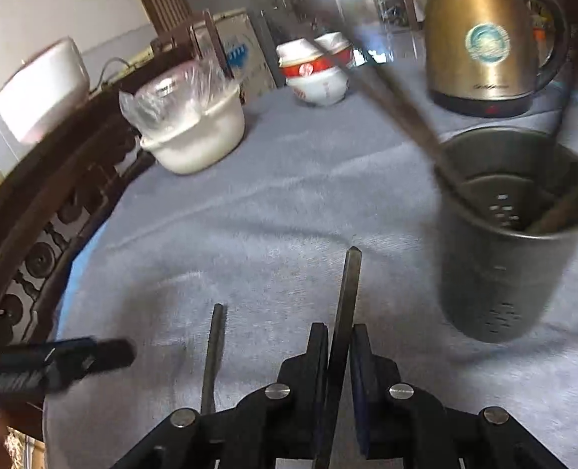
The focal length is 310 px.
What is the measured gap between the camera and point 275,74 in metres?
2.462

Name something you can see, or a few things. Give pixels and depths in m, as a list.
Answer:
- brass-coloured metal kettle (479,43): 0.243 m
- dark cylindrical holder (504,248): 0.090 m
- table (280,208): 0.306 m

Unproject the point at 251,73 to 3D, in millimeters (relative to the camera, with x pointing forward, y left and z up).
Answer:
(2023, 308, 1173)

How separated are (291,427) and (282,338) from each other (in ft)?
0.446

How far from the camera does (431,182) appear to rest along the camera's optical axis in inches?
10.01

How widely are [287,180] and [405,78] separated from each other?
0.317m

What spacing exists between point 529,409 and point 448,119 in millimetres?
331

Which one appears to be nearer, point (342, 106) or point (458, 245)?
point (458, 245)

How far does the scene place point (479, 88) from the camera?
0.280 meters

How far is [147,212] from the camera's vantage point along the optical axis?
42.8cm

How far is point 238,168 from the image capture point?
1.335 ft

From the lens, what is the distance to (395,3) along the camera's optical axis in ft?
10.958

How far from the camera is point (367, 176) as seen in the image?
29.3 centimetres

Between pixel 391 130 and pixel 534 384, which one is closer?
pixel 534 384

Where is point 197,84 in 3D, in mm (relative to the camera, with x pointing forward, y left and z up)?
(381, 133, 207)

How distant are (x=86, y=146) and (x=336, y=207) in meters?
0.501

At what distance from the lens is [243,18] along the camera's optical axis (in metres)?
1.959

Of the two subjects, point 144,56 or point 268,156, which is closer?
point 268,156
